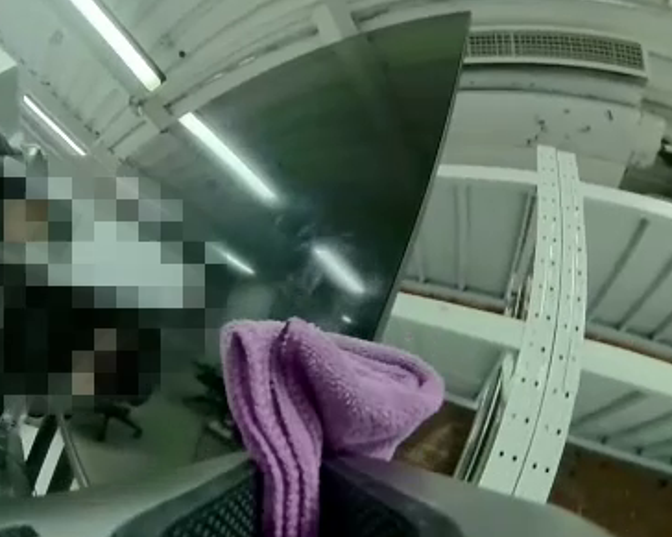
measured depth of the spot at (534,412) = 35.6 cm
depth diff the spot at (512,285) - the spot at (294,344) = 90.1 cm
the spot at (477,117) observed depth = 120.6 cm
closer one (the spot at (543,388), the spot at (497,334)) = The spot at (543,388)
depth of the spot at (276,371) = 8.5 cm
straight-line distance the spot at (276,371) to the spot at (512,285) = 113.4 cm
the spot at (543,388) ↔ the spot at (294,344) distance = 47.5 cm
